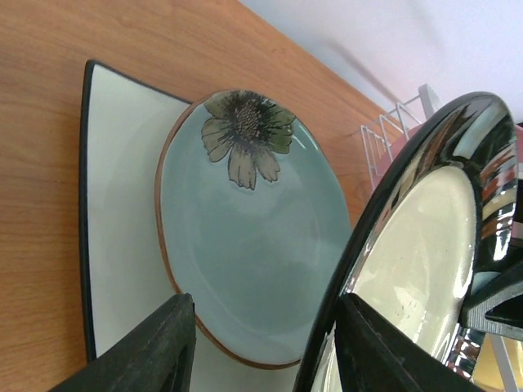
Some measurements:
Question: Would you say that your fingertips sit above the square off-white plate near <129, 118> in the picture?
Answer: no

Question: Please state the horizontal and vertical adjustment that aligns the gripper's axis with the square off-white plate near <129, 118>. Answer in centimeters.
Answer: 7.5 left and 3.7 up

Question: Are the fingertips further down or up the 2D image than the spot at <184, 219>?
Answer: down

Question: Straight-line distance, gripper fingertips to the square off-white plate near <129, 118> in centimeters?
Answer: 13.6

